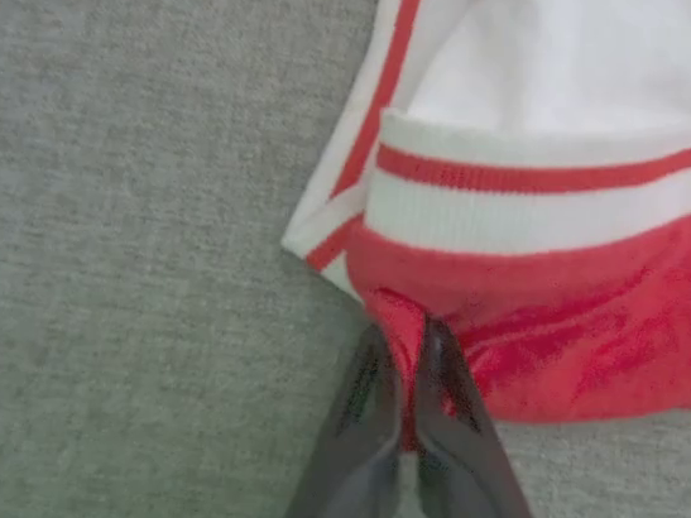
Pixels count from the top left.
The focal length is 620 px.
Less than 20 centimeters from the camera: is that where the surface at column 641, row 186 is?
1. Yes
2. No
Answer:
1
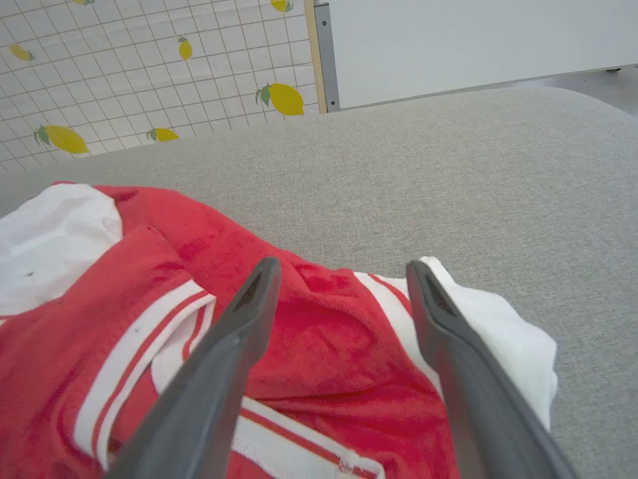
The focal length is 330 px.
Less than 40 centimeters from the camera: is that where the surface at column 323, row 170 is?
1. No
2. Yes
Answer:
2
